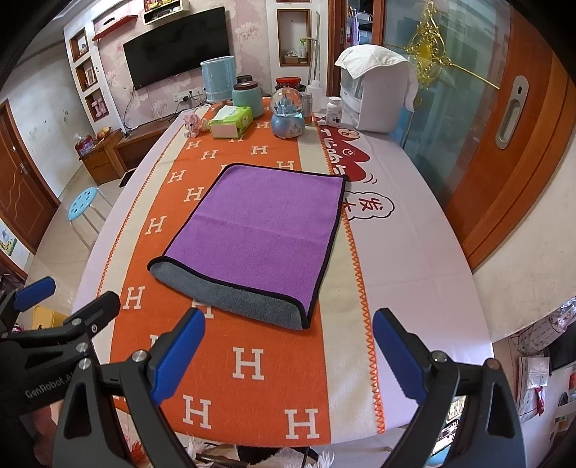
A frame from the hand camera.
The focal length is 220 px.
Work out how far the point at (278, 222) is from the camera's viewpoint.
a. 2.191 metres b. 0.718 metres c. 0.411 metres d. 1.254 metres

c.

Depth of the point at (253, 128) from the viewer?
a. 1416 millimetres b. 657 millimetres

b.

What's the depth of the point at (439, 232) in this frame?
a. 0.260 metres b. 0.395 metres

b.

